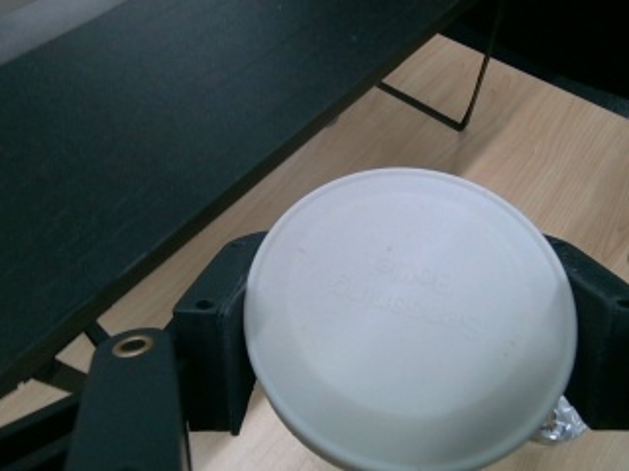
- the round white lid @ (413, 316) range from camera: 9 centimeters
- pixel (205, 318)–the round white lid @ (413, 316) distance: 4 centimeters
- distance camera to pixel (407, 248): 9 centimeters
- pixel (205, 318) z-depth: 8 centimeters
- pixel (514, 203) z-depth: 59 centimeters
- pixel (268, 224) camera depth: 59 centimeters
- camera range to pixel (315, 148): 66 centimeters
- Euclidean pixel (514, 203)–pixel (315, 148): 30 centimeters
